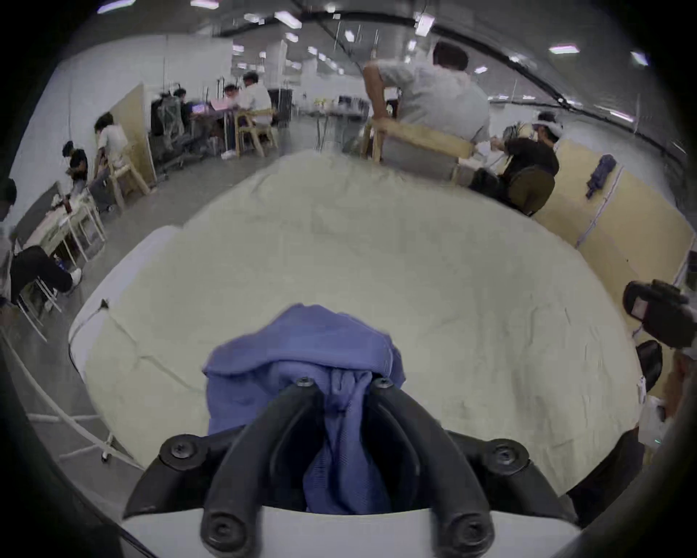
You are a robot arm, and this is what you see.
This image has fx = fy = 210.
nearer to lens (pixel <417, 278> / pixel <386, 179>) ... Pixel <417, 278>.
farther target (pixel <461, 118>, pixel <332, 360>) ... Pixel <461, 118>.
pixel <301, 175> depth value ... 605 millimetres.
Euclidean pixel <417, 278>–pixel <461, 118> ... 851 millimetres.
range to pixel <432, 359> ... 252 millimetres.
point-to-point distance pixel <301, 175>–pixel <332, 360> ... 641 millimetres.
measured depth of pixel <475, 346> ... 271 millimetres.
